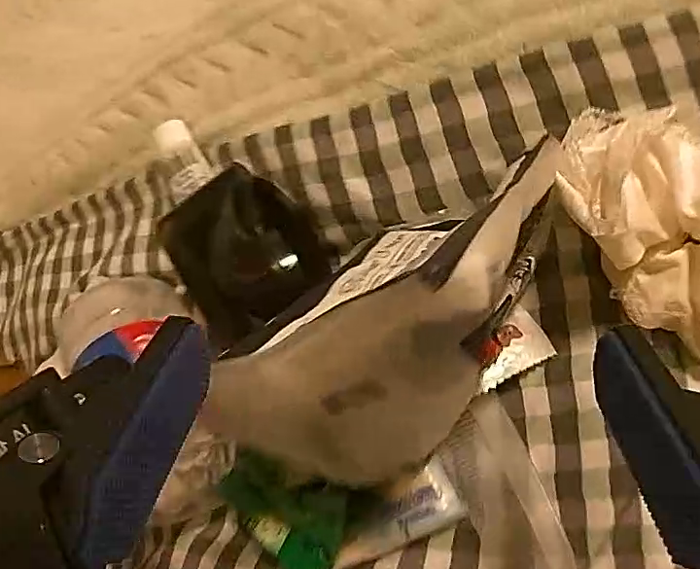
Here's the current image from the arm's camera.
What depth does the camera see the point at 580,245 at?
I'd say 8.1in.
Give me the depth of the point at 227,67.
Looks like 10.9in.
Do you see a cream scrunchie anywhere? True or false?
true
